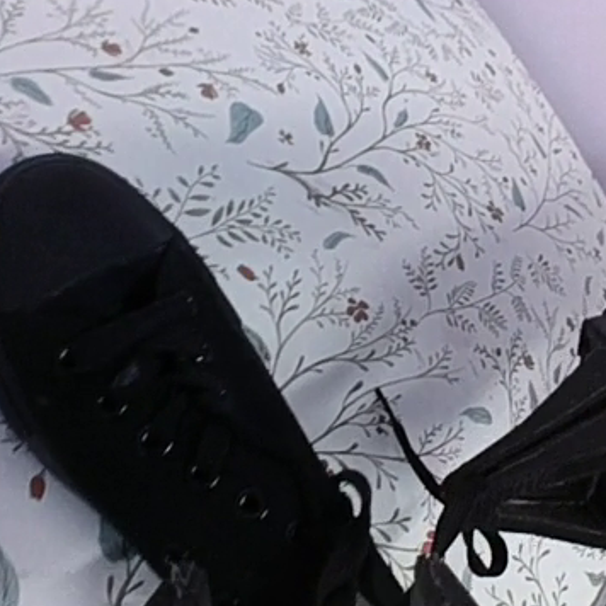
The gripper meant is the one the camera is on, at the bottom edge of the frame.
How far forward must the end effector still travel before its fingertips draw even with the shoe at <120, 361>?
about 7.2 centimeters
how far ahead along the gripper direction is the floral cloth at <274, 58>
about 29.9 centimeters
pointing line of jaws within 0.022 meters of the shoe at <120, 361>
no
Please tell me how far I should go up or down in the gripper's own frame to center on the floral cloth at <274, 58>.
7.3 centimeters up
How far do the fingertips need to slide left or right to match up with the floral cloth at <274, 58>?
2.3 centimeters left
